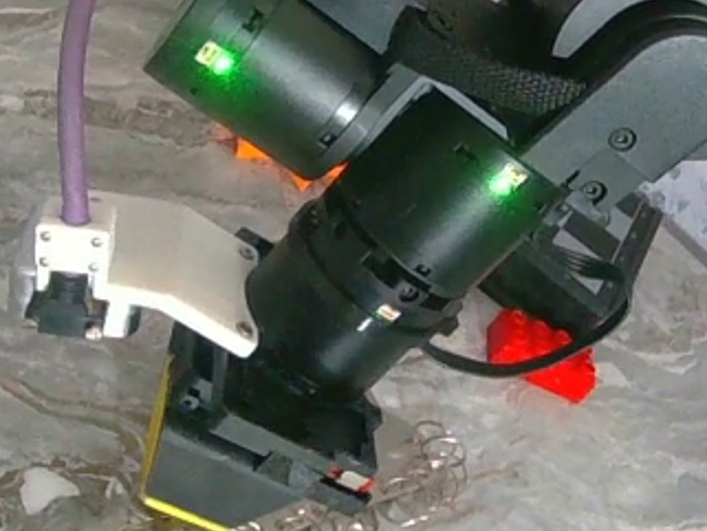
Prompt: sideways offset the red block vs gripper
Response: Right by 94 millimetres.

Prompt: What's the forward offset of the red block from the fingertips along the tool axis?
Response: 352 millimetres.

